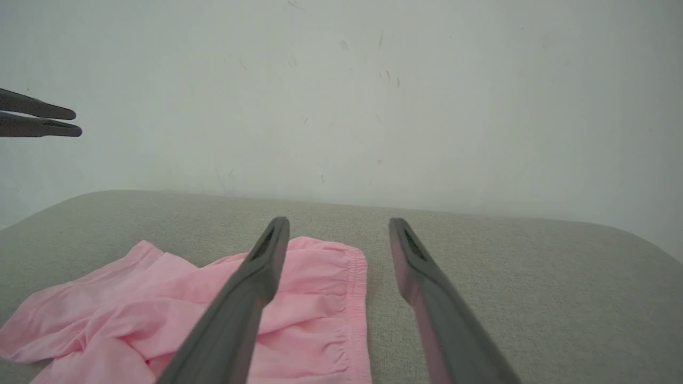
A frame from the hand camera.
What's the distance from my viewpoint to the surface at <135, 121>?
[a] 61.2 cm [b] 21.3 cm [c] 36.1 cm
a
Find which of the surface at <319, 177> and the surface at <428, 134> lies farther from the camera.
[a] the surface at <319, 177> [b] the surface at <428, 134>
a
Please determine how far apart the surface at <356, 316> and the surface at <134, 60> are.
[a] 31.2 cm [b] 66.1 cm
b
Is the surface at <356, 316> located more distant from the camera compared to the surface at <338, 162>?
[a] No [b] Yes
a
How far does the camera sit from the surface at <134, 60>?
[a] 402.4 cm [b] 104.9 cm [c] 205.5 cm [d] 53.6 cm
d
